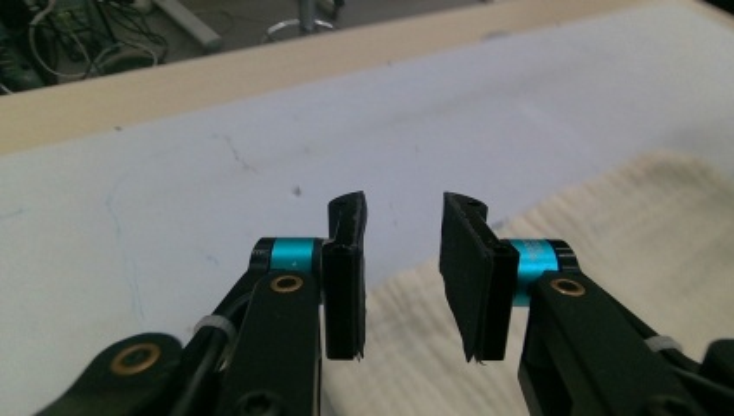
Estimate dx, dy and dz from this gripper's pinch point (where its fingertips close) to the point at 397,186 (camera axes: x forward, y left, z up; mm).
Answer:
(114, -8, 21)

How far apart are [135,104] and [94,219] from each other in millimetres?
94

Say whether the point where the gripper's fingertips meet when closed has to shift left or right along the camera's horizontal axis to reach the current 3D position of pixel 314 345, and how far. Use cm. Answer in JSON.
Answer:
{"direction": "left", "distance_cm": 1.8}

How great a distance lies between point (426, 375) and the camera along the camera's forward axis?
16.3 centimetres

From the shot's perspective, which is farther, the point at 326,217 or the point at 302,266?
the point at 326,217

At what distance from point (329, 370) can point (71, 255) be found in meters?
0.136

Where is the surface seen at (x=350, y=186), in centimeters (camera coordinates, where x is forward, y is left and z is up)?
(22.4, 1.0, 1.3)

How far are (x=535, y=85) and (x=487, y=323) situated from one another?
0.288m

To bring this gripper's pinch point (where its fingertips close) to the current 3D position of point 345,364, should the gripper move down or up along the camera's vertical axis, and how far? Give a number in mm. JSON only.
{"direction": "down", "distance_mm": 60}

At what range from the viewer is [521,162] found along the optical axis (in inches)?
9.87

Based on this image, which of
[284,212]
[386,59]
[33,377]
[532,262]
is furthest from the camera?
[386,59]

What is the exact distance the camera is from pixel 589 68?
1.099 ft

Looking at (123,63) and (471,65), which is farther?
(123,63)

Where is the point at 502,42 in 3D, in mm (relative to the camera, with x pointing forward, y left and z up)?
(348, -126, 154)

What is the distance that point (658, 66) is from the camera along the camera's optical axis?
35.1 cm

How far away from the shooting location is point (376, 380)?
0.159 m

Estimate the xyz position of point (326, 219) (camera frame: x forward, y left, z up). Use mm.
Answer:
(206, 22, -6)

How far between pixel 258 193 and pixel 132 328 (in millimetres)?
89

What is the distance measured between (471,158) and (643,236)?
0.363 feet

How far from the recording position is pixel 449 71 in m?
0.309

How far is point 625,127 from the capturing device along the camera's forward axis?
28.6cm

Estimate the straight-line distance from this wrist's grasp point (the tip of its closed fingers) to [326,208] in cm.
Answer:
10.4

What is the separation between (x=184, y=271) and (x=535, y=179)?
0.212 meters

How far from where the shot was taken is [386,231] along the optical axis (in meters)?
0.206

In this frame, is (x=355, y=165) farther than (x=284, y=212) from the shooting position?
Yes

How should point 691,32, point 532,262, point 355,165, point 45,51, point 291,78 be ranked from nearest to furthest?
point 532,262 → point 355,165 → point 291,78 → point 691,32 → point 45,51

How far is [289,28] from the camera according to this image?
1503 mm
